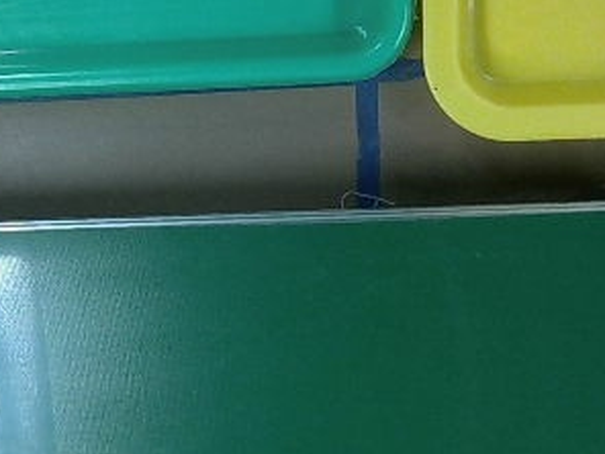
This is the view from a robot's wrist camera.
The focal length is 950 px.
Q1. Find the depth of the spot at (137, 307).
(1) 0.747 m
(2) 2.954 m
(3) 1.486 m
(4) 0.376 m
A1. 4

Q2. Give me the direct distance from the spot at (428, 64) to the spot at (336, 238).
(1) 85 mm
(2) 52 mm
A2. 1

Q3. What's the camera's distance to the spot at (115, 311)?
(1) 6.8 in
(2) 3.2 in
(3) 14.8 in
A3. 3

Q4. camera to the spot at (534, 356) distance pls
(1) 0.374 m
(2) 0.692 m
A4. 1

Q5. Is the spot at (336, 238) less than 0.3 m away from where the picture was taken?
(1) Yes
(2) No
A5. 2

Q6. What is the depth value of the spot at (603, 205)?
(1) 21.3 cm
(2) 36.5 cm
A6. 2

